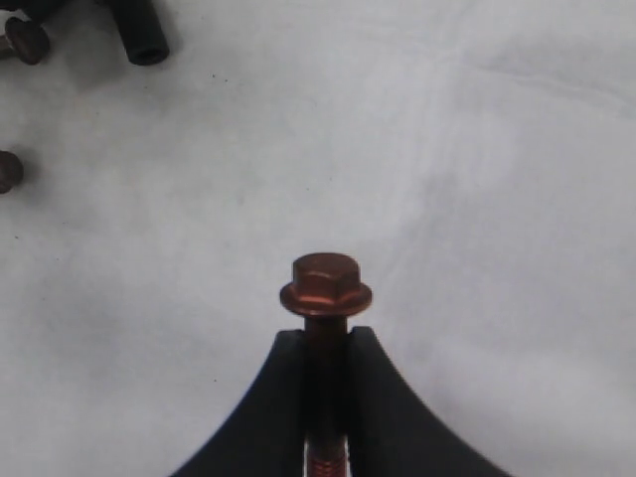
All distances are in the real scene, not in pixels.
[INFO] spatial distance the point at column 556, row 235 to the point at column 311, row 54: 14 centimetres.
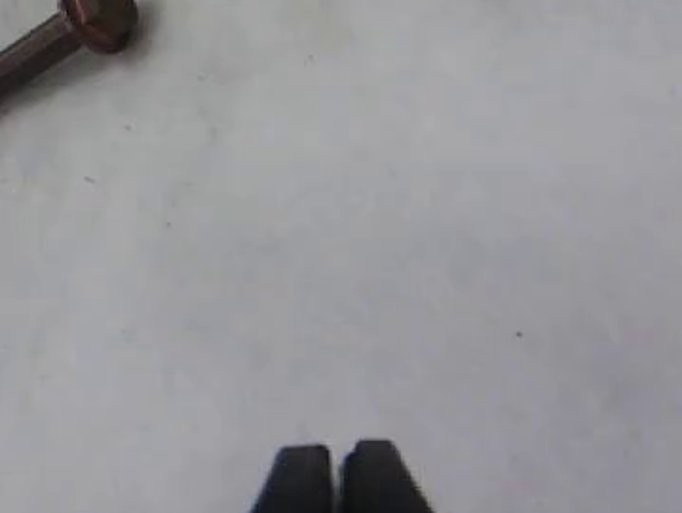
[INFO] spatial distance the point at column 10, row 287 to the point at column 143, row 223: 4 centimetres.
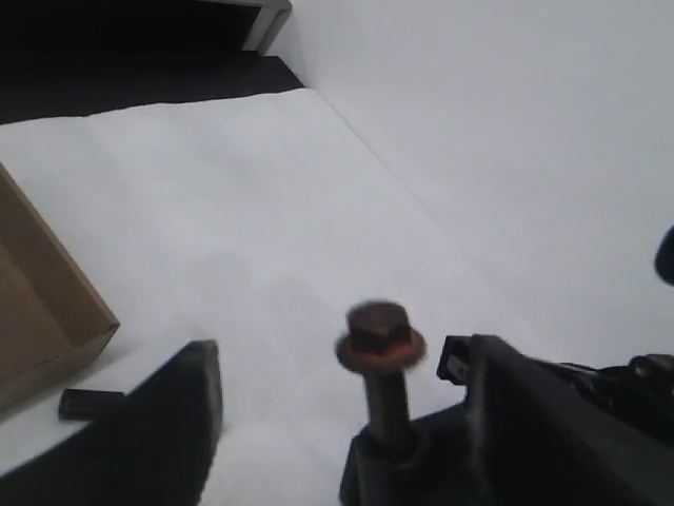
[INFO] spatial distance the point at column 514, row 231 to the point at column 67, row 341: 49 centimetres.
